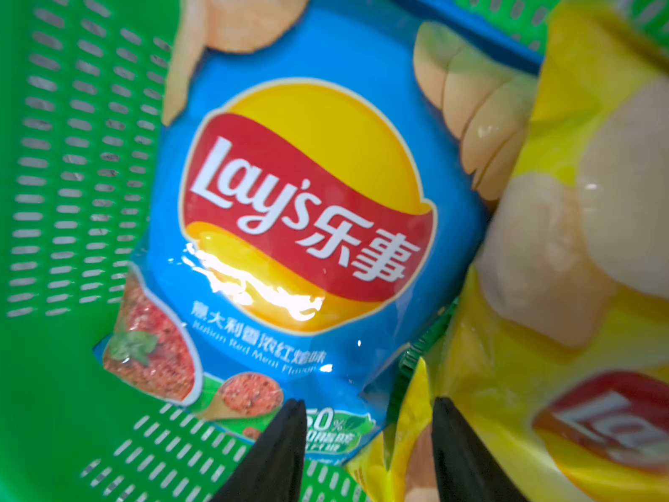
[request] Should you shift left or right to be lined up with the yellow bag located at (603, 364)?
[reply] right
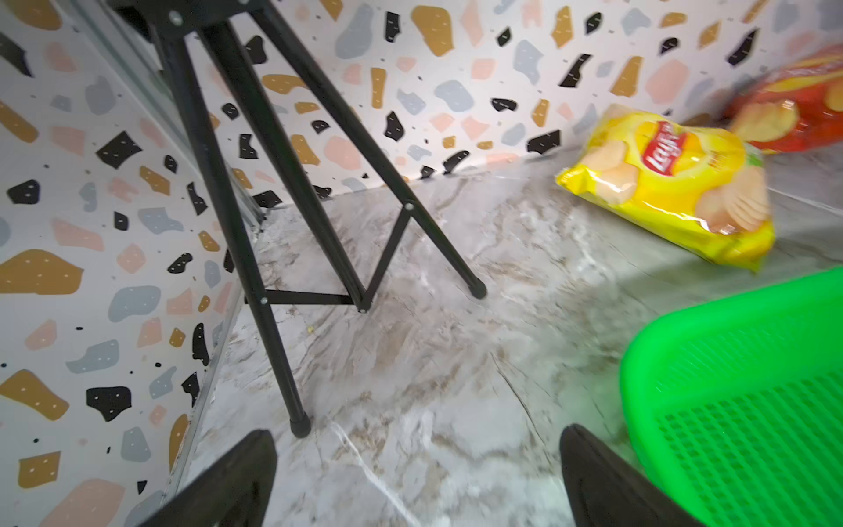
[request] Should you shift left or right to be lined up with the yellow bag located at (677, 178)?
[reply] right
